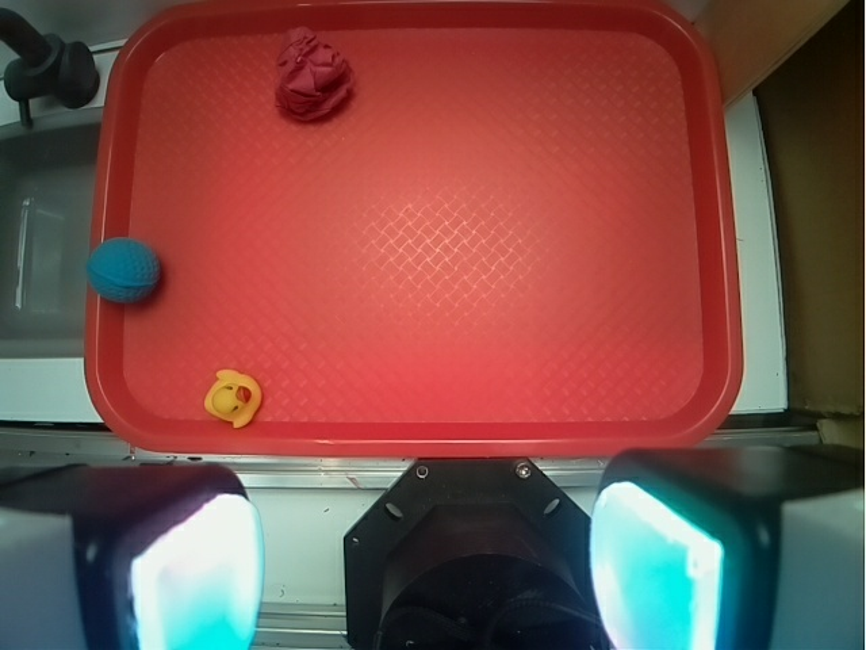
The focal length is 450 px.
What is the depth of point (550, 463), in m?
0.275
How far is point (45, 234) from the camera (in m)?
0.313
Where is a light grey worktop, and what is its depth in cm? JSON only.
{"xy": [758, 271], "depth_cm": 28.5}
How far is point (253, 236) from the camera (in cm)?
28.8
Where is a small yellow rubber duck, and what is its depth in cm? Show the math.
Position in the image: (233, 398)
Endpoints: (211, 386), (257, 409)
Size in pixels = sqrt((257 - 211)^2 + (409 - 386)^2) = 51 px
Actual size ≈ 3.0 cm
Distance = focal length * actual size / size in pixels = 450 * 3.0 / 51 = 26.5 cm
